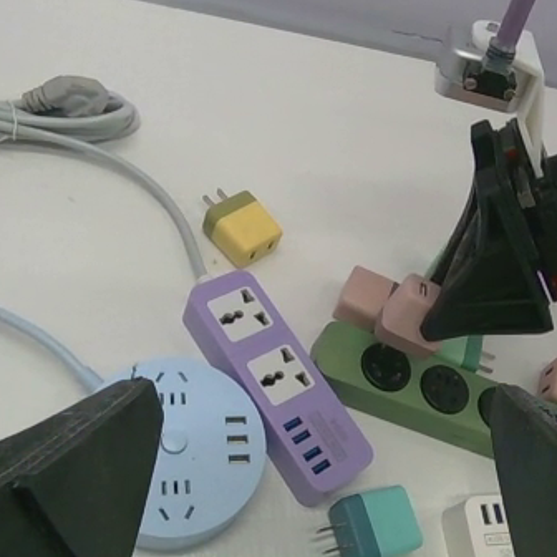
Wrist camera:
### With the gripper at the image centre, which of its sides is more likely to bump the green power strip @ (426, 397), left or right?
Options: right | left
right

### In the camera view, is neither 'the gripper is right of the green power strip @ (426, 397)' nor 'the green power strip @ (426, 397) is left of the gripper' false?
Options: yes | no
no

